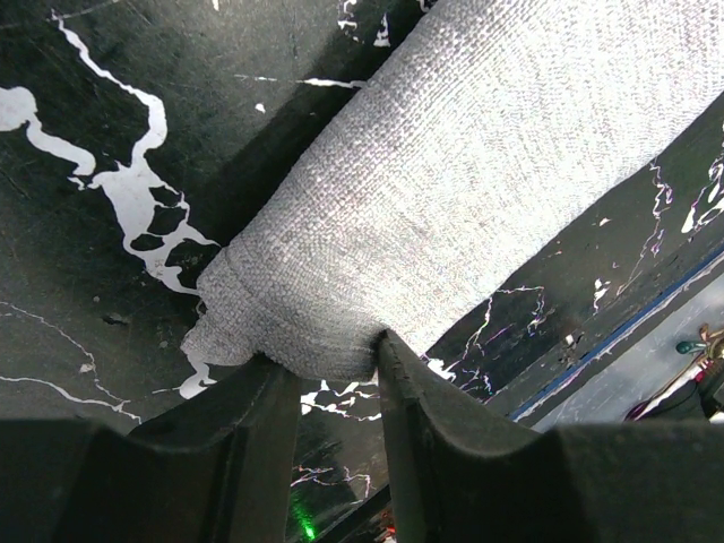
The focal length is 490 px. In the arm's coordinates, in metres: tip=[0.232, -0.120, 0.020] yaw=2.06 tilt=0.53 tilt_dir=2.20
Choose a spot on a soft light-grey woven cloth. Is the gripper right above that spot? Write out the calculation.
Soft light-grey woven cloth: at (528, 98)
Where the gripper would land: (325, 317)
Offset right in the image ≈ 0.035 m
Offset up in the image ≈ 0.074 m
Image right, in the arm's axes = (cos(yaw), sin(yaw)) = (cos(2.06), sin(2.06)) = (-0.470, 0.883)
Image up, in the arm's axes = (-sin(yaw), cos(yaw)) = (-0.883, -0.470)
Move = offset right × image right + offset up × image up = 0.035 × (-0.470, 0.883) + 0.074 × (-0.883, -0.470) = (-0.082, -0.004) m
Goal = tip + move = (0.232, -0.120) + (-0.082, -0.004) = (0.150, -0.124) m
Distance to move = √((-0.082)² + (-0.004)²) = 0.082 m
Lined up (within 0.02 m)? 0.082 ≥ 0.02, so no
